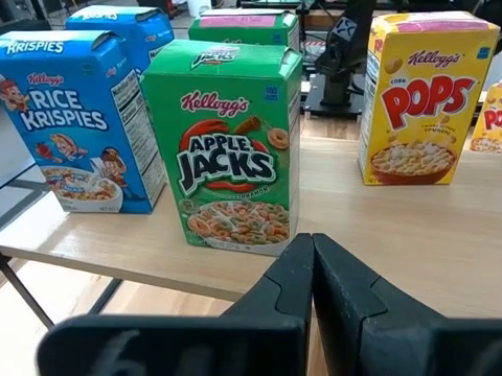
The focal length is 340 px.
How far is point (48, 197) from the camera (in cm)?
27.8
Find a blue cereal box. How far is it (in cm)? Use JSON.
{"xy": [59, 73], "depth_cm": 19.4}
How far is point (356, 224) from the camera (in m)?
0.251
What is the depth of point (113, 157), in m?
0.229
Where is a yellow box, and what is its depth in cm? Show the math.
Position in the image: (431, 48)
Opposite edges: (366, 93), (476, 104)
Size in the image = sqrt((476 - 366)^2 + (104 - 93)^2) = 111 px
True size: about 7.7 cm
Distance from the camera = focal length * true size / size in the image = 340 * 7.7 / 111 = 23.6 cm
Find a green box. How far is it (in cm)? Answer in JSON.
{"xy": [222, 88], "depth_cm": 16.1}
